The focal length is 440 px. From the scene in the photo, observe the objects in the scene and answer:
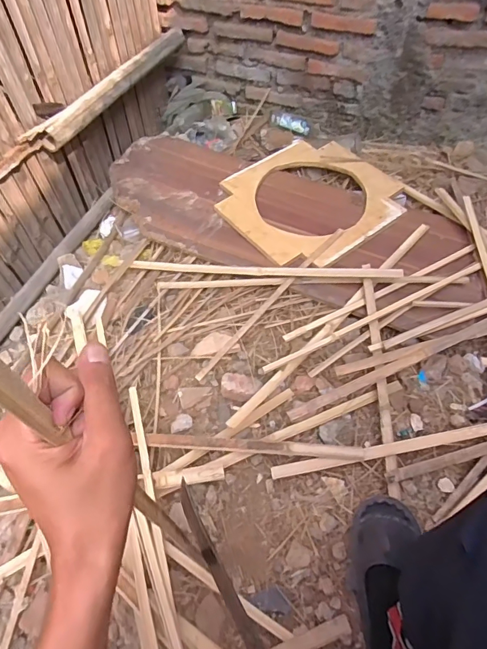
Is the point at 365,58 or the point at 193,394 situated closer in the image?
the point at 193,394

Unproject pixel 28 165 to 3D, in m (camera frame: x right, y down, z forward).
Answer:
(-0.535, -0.396, 1.090)

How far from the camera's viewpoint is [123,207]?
1.321m

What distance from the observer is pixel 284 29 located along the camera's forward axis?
4.550ft

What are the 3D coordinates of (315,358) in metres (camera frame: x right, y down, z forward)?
(0.178, 0.084, 1.085)

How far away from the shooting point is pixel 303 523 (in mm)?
868

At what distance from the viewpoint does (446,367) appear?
1043 millimetres

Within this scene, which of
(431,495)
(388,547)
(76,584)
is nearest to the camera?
(76,584)

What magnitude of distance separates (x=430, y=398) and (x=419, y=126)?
0.954 metres

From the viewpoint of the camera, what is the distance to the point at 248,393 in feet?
3.272

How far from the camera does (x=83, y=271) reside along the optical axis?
1.212 meters

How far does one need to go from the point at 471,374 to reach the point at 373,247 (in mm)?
400

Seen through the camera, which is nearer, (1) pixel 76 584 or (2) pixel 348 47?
(1) pixel 76 584

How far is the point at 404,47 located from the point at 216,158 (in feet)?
2.108

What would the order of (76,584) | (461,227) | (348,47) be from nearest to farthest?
(76,584) < (461,227) < (348,47)

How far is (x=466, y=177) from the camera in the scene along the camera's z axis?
1.339 m

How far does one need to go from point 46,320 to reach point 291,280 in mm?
626

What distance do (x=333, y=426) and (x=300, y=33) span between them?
1.207 metres

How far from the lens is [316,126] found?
1546 mm

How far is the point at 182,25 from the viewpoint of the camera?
4.872 feet

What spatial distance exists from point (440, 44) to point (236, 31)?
63.4 cm

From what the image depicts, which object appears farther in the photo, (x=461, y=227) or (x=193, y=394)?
(x=461, y=227)

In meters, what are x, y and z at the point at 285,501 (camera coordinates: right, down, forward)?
(0.087, 0.363, 0.900)
